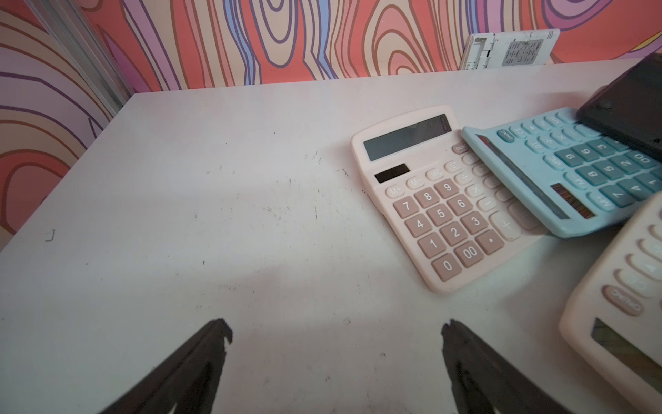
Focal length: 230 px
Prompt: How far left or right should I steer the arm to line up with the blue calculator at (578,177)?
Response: I'd say 0.209 m to the right.

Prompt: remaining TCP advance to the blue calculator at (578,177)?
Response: The blue calculator at (578,177) is 0.122 m ahead.

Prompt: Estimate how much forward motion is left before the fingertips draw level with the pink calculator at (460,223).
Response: About 0.097 m.

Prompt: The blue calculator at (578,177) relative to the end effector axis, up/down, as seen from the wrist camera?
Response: Offset is 0.018 m up.

